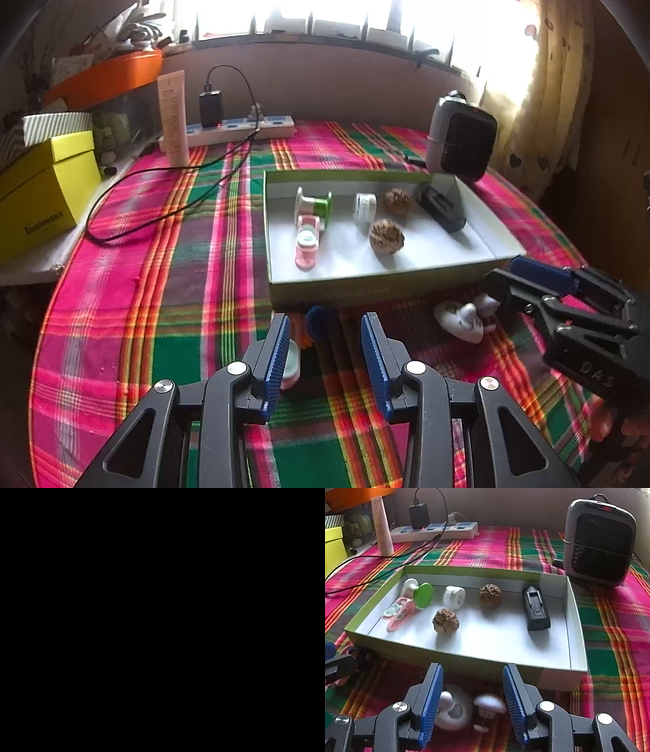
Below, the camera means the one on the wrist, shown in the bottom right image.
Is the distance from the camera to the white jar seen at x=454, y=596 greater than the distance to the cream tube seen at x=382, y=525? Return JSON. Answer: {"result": false}
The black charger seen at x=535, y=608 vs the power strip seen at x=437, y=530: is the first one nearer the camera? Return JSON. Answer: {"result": true}
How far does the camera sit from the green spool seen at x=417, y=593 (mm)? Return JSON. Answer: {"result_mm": 235}
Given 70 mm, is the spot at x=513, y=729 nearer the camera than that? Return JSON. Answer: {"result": false}
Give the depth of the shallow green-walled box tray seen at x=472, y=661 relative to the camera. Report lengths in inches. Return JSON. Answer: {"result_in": 6.1}
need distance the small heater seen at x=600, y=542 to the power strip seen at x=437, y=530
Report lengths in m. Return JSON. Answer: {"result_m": 0.369}
